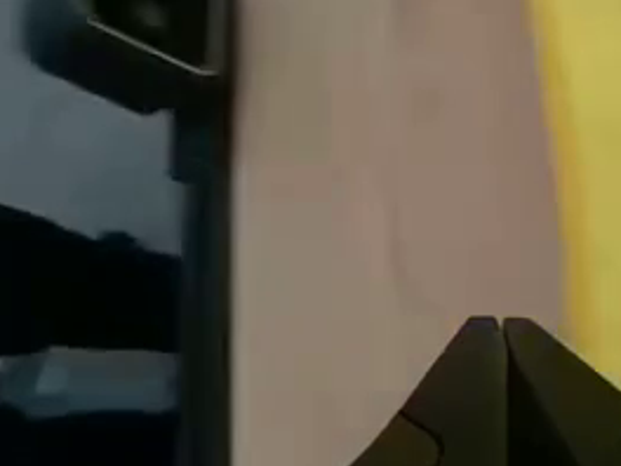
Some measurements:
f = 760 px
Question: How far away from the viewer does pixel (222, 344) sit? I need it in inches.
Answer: 8.3 inches

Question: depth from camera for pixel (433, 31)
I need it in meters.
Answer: 0.190 meters

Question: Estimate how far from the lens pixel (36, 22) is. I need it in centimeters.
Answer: 21.0 centimeters

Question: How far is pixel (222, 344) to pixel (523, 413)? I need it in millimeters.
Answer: 139 millimeters

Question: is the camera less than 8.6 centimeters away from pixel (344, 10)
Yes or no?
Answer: no

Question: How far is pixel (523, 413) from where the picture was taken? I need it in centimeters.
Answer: 8.2 centimeters

